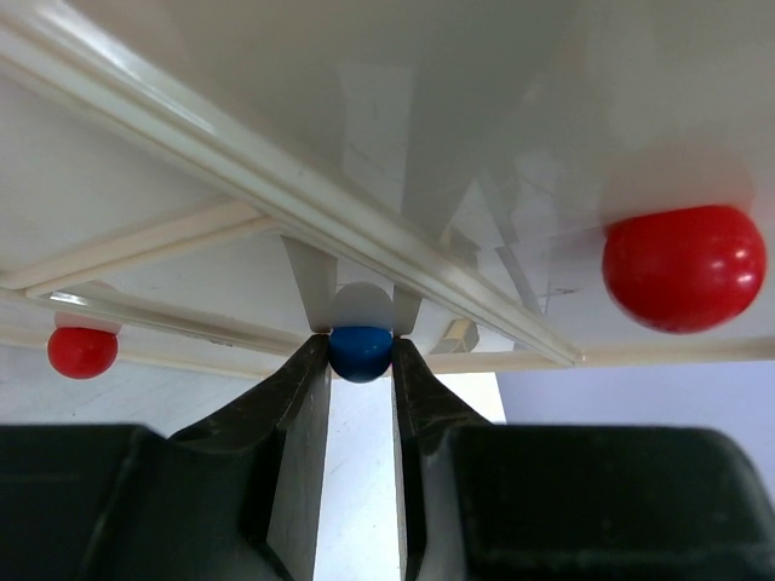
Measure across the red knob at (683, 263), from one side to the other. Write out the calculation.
Actual span ≈ 1.7 cm
Opposite edges: (676, 209), (694, 331)
Span in the image = √((694 - 676)² + (331 - 209)²) = 123 px
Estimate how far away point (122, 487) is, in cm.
3.5
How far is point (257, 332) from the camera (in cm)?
14.6
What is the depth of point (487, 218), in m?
0.066
